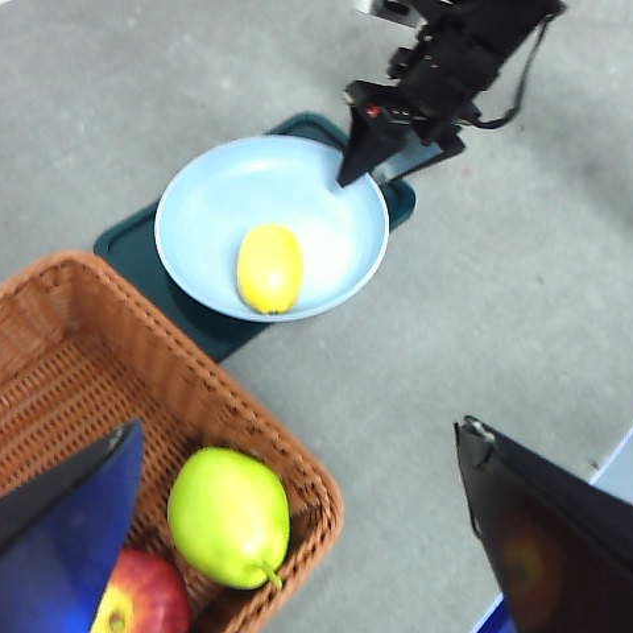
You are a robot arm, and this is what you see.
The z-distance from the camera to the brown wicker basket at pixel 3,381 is forty-six centimetres.
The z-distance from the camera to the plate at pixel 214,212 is fifty-six centimetres.
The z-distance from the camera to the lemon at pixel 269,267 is forty-seven centimetres.
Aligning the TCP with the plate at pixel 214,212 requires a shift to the left.
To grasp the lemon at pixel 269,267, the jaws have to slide left.
